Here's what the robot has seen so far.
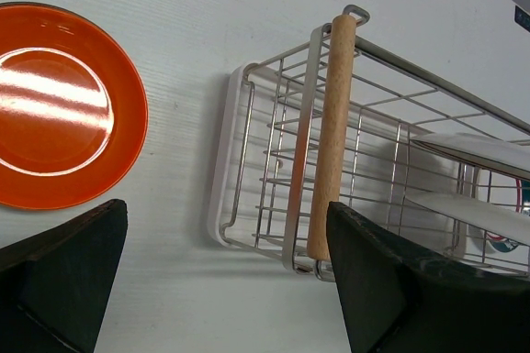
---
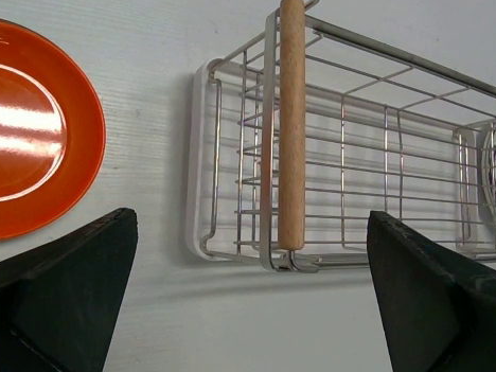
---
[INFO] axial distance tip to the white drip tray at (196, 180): 144 mm
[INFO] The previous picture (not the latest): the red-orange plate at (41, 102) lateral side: left
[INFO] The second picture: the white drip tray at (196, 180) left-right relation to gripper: left
